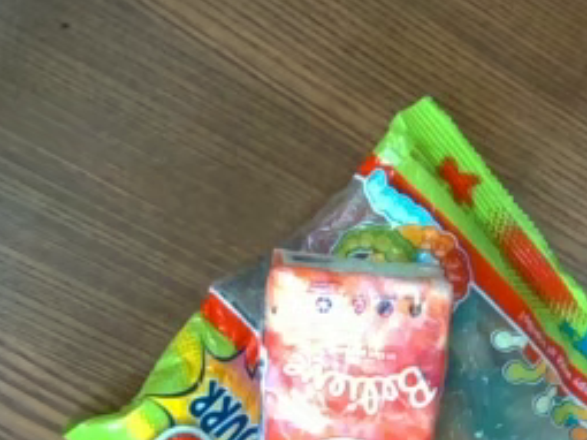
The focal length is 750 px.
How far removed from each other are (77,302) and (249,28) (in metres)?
0.110

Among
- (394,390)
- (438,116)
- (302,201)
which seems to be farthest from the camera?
(302,201)

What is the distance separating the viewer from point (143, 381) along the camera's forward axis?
26.2cm

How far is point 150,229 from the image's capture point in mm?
253

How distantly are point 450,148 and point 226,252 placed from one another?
0.082 m

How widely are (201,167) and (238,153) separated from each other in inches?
0.53

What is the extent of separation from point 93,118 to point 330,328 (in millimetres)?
106

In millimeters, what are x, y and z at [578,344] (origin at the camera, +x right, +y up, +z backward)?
(94, -41, -255)

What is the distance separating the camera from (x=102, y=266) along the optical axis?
0.830ft

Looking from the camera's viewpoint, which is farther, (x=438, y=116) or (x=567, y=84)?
(x=567, y=84)

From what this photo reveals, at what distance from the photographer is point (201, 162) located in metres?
0.252

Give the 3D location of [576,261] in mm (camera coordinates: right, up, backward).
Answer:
(102, -15, -278)

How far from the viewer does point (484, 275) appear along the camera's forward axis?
239mm

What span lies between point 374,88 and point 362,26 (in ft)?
0.069

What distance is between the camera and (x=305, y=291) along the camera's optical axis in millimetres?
211

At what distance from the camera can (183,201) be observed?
0.832 ft

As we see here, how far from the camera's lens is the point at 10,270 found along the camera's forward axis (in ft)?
0.817

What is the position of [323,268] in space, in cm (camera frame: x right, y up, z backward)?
(0.8, -1.4, -21.3)

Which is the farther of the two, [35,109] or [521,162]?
[521,162]

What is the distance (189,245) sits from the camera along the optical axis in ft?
0.841

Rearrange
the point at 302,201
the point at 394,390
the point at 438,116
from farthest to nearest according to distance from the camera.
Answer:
1. the point at 302,201
2. the point at 438,116
3. the point at 394,390

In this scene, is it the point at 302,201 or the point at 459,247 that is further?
the point at 302,201

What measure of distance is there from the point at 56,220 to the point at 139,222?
0.028 metres
